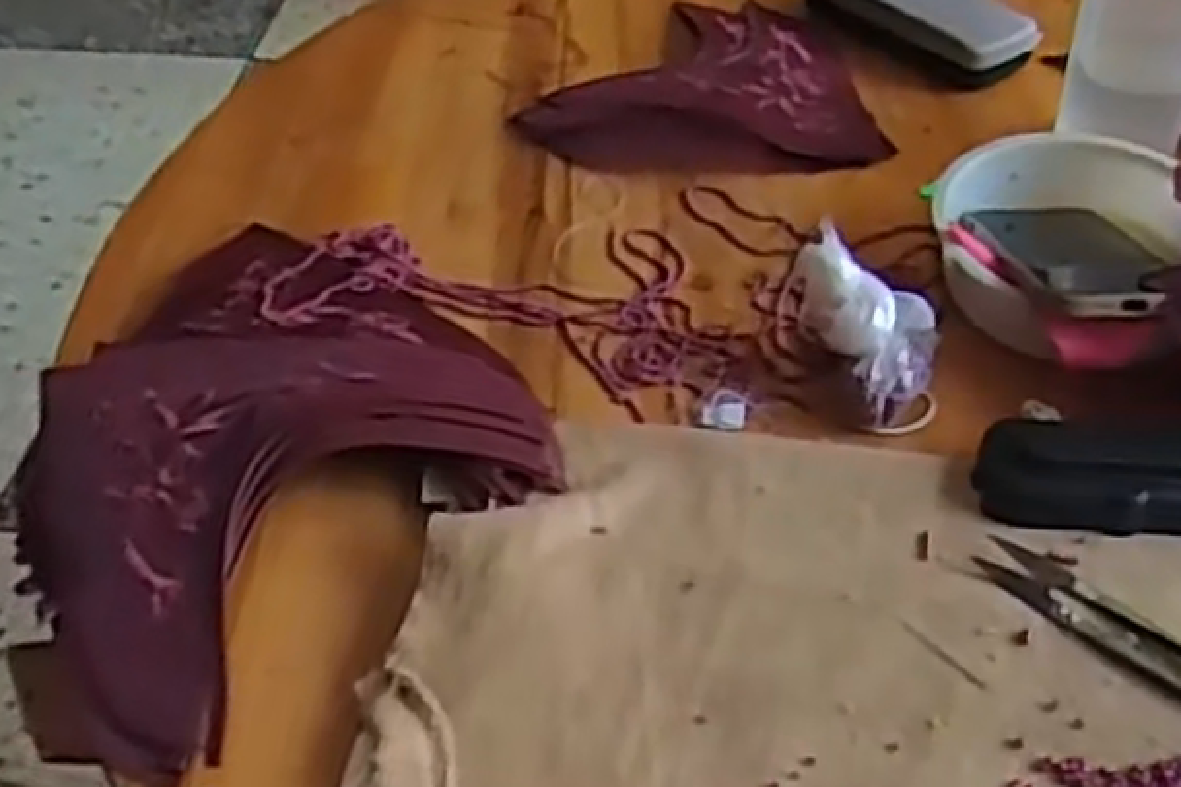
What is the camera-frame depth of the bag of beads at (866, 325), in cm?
60.8
